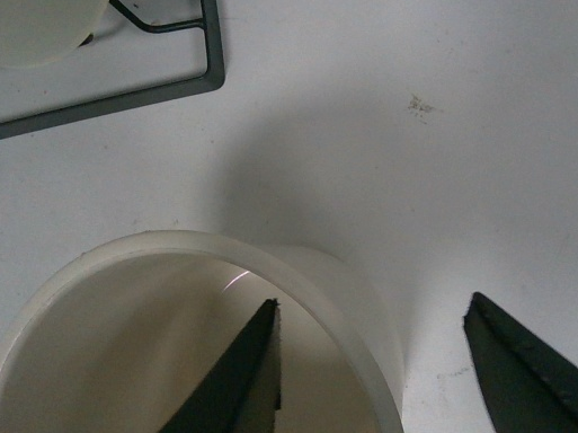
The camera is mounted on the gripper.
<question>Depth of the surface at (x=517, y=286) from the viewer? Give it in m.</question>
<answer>0.15</answer>
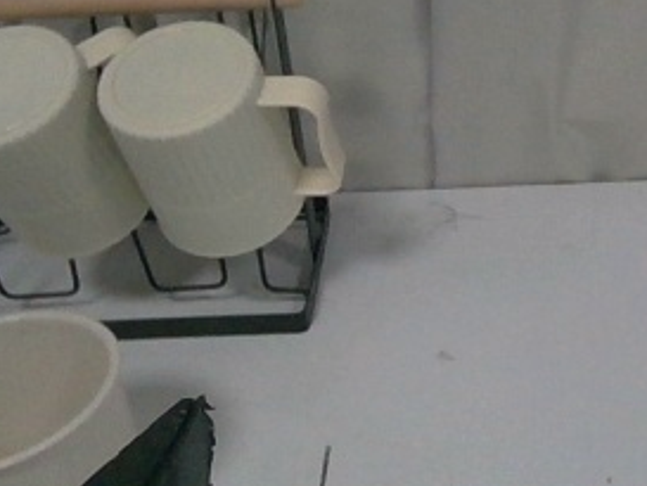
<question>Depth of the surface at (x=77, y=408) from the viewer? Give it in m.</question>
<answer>0.44</answer>
